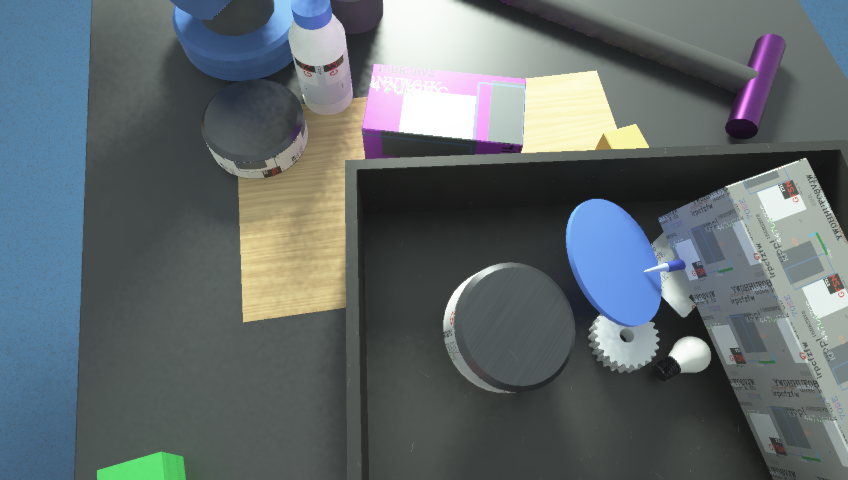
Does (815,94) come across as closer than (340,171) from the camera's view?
No

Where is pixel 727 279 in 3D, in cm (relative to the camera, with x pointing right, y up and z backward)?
(20.1, -2.6, -38.9)

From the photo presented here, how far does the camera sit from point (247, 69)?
533 millimetres

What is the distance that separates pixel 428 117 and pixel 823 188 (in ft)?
1.03

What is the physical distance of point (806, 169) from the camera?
1.235ft

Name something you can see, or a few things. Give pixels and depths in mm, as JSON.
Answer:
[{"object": "coaster", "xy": [613, 263], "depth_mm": 408}, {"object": "bulb", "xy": [684, 358], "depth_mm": 425}]

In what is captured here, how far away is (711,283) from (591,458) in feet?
0.49

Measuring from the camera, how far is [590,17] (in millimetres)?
562

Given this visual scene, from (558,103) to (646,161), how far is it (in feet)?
0.44

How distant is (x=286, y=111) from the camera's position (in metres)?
0.49

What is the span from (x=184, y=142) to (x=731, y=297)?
0.45 meters

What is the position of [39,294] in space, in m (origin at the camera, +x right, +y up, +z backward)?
(-0.867, -0.123, -1.327)

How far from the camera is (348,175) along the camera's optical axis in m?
0.42

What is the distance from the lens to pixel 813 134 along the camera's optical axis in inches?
21.27

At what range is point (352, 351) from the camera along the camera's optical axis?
1.217ft

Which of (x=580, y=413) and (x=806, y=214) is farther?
(x=580, y=413)

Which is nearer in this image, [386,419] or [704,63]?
[386,419]

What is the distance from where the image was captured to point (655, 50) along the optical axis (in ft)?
1.81
